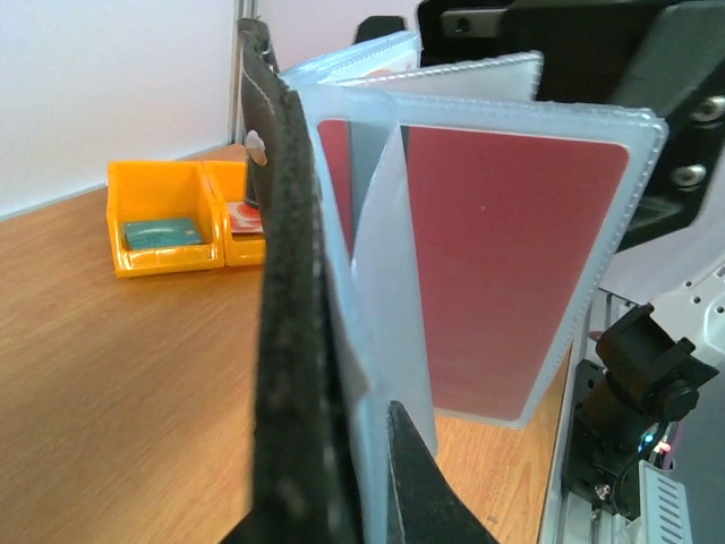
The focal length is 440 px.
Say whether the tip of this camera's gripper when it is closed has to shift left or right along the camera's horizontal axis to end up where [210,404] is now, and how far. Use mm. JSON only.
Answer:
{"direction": "left", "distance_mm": 141}

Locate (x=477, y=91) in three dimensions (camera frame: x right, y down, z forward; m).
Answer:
(0.023, -0.035, 0.086)

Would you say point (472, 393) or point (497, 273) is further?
point (472, 393)

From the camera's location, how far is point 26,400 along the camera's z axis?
380mm

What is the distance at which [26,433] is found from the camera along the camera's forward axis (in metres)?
0.36

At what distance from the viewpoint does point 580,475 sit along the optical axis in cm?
42.8

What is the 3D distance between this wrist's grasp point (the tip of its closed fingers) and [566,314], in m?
0.05

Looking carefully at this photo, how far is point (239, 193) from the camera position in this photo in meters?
0.68

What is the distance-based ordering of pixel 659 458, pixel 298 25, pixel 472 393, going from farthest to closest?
pixel 298 25, pixel 659 458, pixel 472 393

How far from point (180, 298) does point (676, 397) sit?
0.51m

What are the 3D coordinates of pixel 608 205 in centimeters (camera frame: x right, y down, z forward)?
(4.7, -1.2, 8.2)

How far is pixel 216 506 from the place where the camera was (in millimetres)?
346

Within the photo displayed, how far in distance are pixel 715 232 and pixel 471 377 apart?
693 mm

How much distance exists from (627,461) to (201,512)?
1.337ft

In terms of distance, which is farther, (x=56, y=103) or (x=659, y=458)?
(x=56, y=103)

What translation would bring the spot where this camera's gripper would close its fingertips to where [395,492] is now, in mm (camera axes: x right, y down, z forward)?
(5, -3, -34)

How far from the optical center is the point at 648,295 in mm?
705

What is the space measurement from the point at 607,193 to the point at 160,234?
58.5 cm

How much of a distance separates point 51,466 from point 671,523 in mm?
544

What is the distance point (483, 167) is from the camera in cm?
8.1

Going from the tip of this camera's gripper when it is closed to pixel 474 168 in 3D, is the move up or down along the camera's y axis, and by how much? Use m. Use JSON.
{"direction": "up", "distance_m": 0.052}

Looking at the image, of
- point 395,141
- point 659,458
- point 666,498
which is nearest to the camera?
point 395,141

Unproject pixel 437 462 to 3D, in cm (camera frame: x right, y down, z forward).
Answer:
(7.5, 18.4, 41.8)

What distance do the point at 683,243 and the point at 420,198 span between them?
0.73 meters

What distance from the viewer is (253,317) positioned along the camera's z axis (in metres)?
0.52

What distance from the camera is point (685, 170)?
5.10 inches

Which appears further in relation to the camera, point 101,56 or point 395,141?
point 101,56
